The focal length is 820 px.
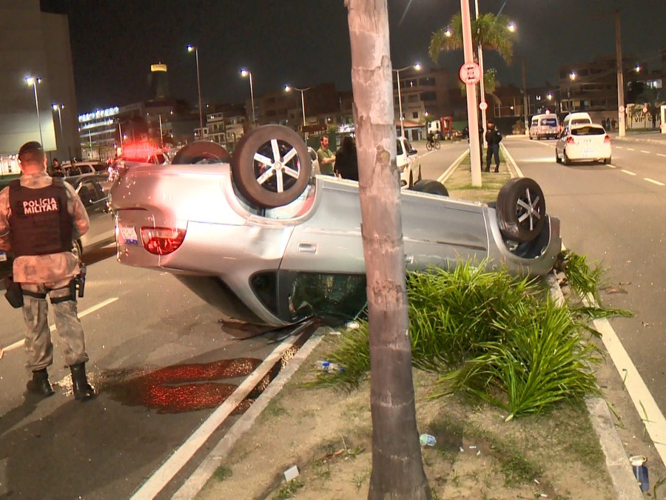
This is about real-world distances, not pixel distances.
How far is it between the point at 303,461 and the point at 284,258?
2.31 metres

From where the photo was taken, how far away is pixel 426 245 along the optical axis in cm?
746

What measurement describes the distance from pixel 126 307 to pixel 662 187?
572 inches

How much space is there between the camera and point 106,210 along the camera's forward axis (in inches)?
874

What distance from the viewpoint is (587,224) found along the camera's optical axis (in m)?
14.0

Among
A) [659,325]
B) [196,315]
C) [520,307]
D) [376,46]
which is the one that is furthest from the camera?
[196,315]

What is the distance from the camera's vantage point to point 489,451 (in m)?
4.67

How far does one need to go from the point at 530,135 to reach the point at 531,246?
73.0 m

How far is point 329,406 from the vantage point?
561 cm

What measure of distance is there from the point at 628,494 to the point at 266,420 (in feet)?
7.68

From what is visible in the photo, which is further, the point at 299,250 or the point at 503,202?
the point at 503,202

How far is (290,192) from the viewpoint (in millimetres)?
6591

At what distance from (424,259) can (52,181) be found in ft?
10.7

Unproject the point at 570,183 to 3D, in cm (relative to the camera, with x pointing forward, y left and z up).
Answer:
(2260, -657, 184)

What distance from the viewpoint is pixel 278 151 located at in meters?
6.51

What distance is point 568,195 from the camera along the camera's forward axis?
19.2m

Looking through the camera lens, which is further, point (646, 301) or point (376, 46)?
point (646, 301)

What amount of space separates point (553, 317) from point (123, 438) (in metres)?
3.13

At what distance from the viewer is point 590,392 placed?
212 inches

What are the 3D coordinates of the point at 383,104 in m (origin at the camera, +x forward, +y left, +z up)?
(3.71, -0.23, 0.66)

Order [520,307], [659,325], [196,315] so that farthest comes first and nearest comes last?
[196,315]
[659,325]
[520,307]

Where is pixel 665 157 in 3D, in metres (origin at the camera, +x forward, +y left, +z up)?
(31.87, -12.99, 3.61)

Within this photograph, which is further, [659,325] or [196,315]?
[196,315]
